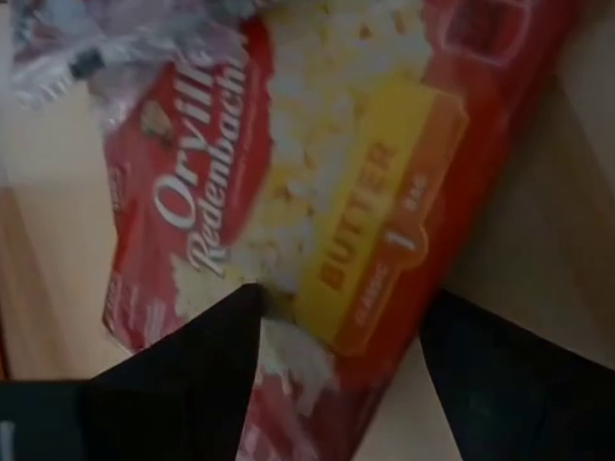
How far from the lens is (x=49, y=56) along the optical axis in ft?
0.449

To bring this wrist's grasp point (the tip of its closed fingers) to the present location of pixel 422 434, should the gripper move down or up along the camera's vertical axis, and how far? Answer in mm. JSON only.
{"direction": "down", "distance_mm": 39}

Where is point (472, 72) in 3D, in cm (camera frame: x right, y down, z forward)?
(3.3, -3.1, 8.2)

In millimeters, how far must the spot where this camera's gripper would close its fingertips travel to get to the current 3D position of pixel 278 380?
27

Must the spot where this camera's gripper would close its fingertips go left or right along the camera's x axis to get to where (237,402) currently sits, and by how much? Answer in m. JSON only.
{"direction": "left", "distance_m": 0.024}

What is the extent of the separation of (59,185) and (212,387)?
0.184 metres

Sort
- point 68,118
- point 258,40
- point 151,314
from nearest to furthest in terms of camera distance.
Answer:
point 258,40
point 151,314
point 68,118

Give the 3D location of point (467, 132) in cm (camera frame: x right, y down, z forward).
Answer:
(3.2, -2.0, 8.4)

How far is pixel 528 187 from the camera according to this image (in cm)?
9.7

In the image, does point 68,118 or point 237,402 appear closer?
point 237,402

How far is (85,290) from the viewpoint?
0.668 ft

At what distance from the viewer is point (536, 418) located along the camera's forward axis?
6.1cm

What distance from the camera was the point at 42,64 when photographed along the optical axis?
0.457 feet

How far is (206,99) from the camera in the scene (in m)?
0.112

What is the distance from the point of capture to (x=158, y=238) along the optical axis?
127 mm

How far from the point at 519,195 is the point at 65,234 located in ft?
0.670

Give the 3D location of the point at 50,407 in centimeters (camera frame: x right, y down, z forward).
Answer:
(-2.1, 1.5, 3.4)

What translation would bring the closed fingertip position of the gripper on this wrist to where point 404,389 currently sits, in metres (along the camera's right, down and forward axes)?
(0.018, 0.026, 0.010)

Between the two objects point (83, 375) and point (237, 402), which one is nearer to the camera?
point (237, 402)

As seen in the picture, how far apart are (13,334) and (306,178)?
0.248 meters

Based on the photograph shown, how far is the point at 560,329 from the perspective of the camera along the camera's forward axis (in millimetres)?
97

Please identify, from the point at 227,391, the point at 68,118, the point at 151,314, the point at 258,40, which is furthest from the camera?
the point at 68,118

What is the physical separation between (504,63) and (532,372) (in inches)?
2.23

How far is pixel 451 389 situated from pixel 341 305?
0.030 m

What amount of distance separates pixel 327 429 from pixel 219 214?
64mm

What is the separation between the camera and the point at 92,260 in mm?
198

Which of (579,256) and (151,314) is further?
(151,314)
